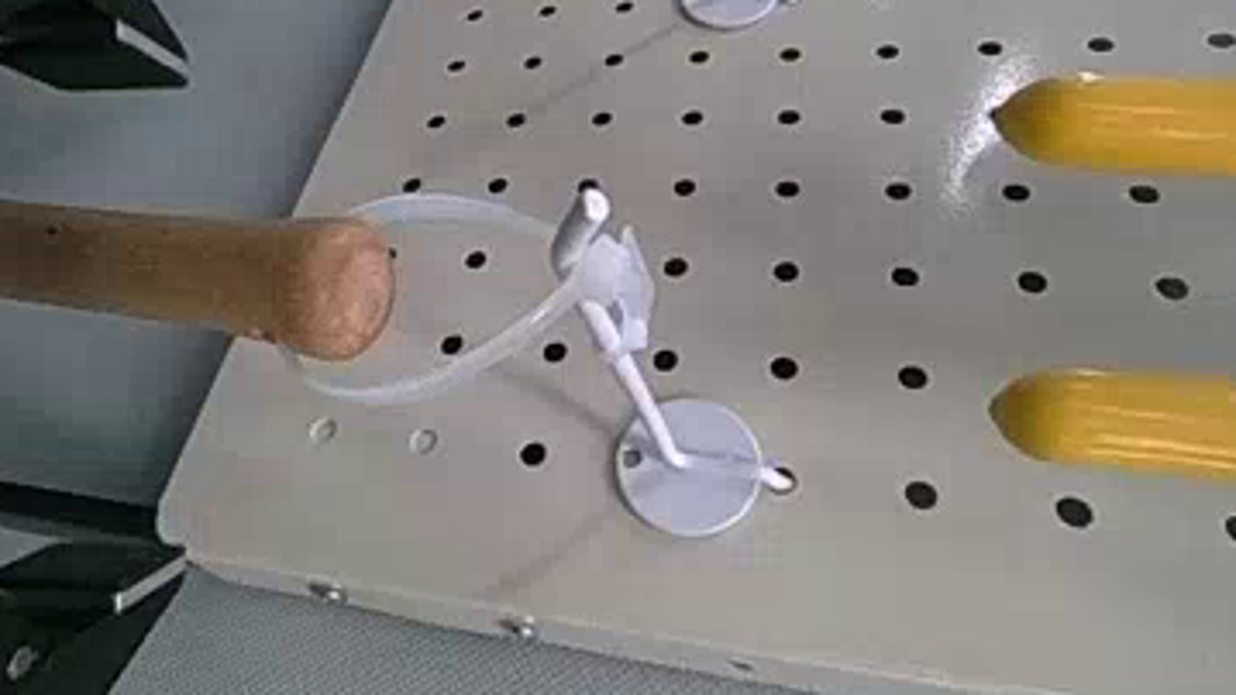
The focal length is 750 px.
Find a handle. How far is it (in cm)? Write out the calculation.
Location: (1158, 424)
Edges: (1121, 465), (1131, 373)
Apparent size = √((1131 − 1121)² + (465 − 373)²) = 93 px
True size ≈ 1.1 cm
Distance = focal length × true size ÷ apparent size = 750 × 1.1 ÷ 93 = 8.9 cm
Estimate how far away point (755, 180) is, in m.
0.216
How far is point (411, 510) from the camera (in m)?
0.181
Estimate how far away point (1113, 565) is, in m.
0.147
